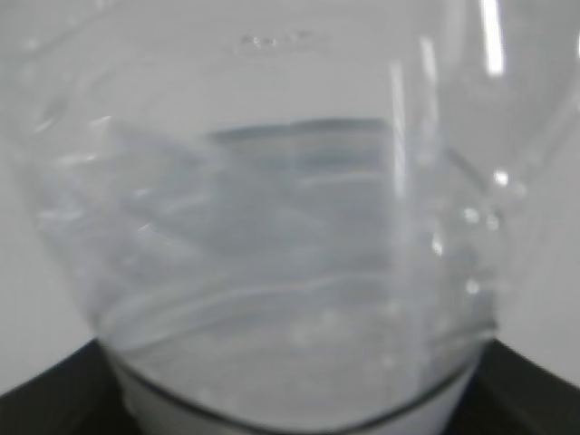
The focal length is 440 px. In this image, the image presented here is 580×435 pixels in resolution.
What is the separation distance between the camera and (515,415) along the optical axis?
0.203 feet

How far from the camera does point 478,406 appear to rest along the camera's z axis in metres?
0.069

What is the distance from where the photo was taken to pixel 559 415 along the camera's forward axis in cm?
6.1

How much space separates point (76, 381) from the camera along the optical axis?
2.85 inches

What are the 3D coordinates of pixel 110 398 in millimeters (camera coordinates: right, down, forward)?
(-28, 31, 69)

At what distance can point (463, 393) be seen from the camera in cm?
7.4

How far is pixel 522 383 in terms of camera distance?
71mm

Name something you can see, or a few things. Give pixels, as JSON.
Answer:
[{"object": "bottle", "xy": [290, 227]}]

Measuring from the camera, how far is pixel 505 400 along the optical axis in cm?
6.6

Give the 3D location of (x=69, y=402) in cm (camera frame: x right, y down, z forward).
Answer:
(-3.3, 3.0, 6.6)

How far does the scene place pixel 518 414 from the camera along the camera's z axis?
6.2 centimetres
